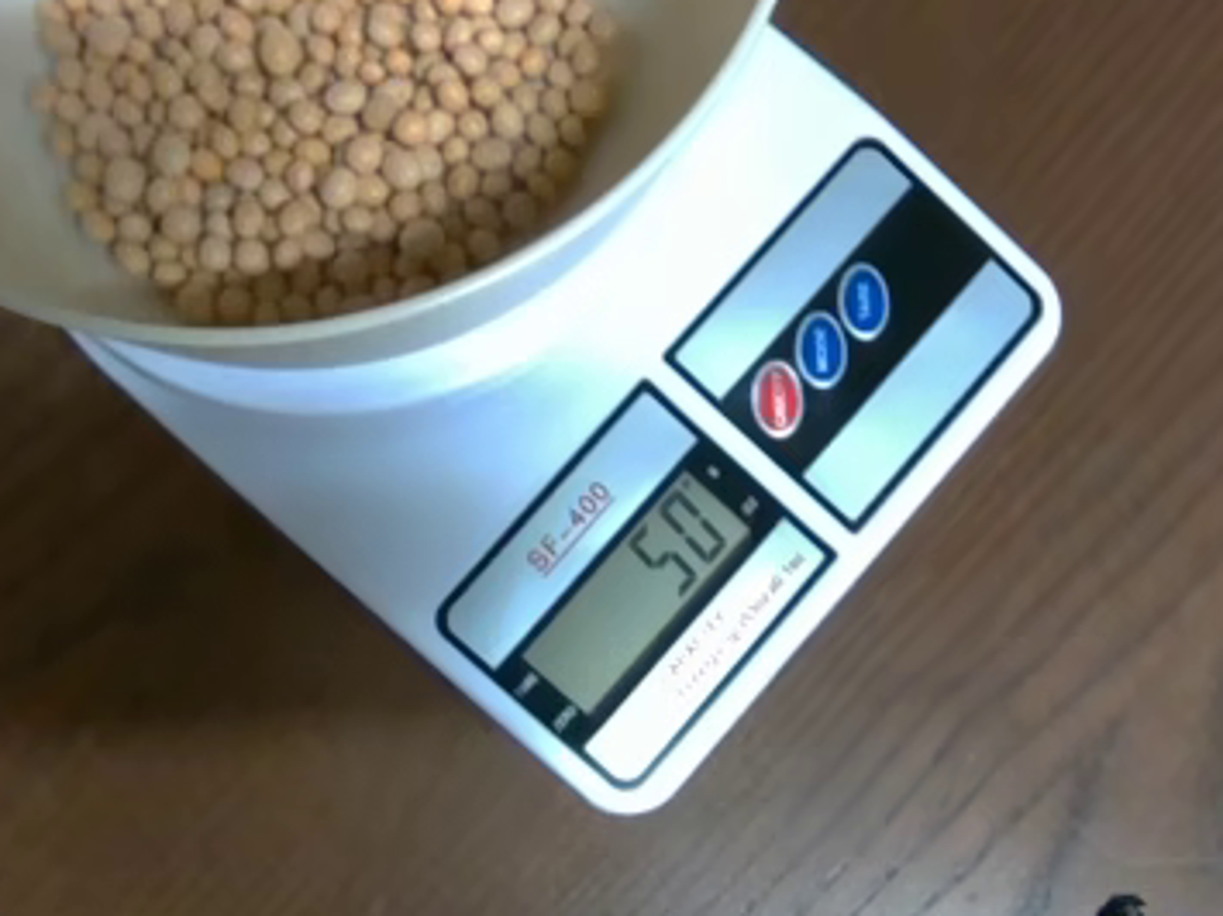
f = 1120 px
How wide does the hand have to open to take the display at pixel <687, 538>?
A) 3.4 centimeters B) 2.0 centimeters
B)
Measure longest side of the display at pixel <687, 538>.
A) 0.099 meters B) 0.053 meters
B)
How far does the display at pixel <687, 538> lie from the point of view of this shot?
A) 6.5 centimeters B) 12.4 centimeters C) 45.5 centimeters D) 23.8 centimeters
D)
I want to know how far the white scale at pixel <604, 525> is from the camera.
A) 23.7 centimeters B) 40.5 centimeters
A)
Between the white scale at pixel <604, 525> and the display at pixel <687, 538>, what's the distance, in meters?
0.018 meters
